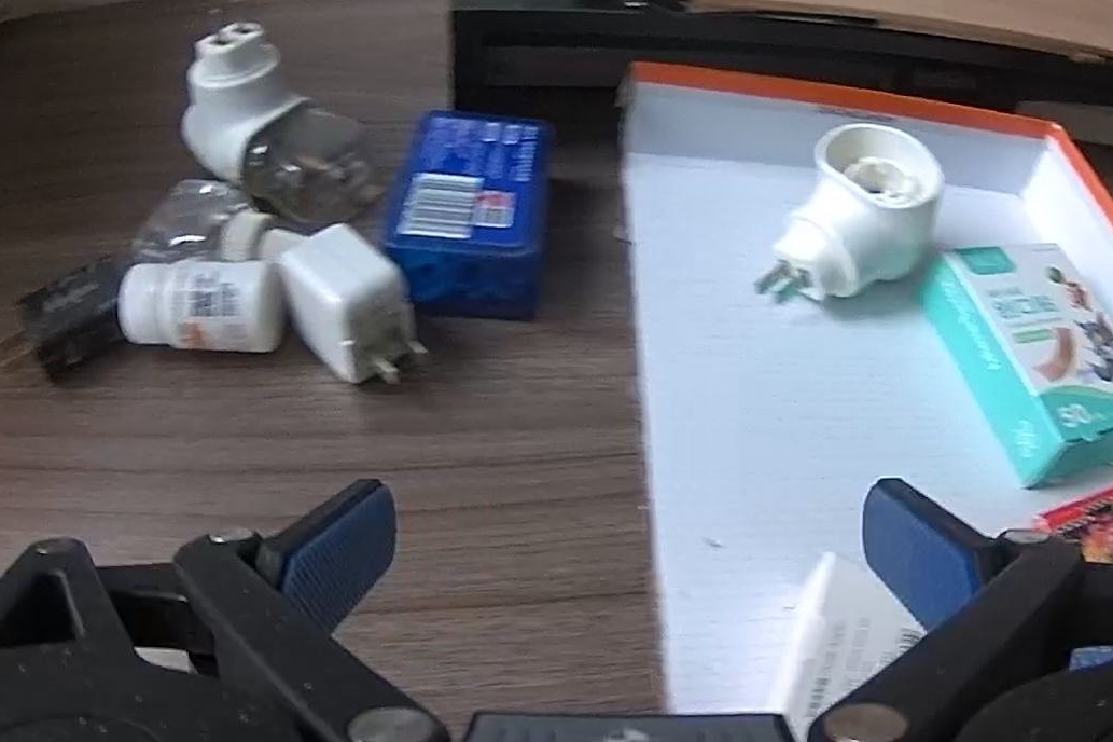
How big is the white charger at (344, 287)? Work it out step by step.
Real size ~ 5.4 cm
Edge pixels: (326, 229), (372, 377)
Size in pixels = sqrt((372 - 326)**2 + (377 - 229)**2) = 155 px
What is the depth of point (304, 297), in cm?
25.8
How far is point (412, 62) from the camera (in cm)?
42.6
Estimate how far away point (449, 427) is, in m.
0.267
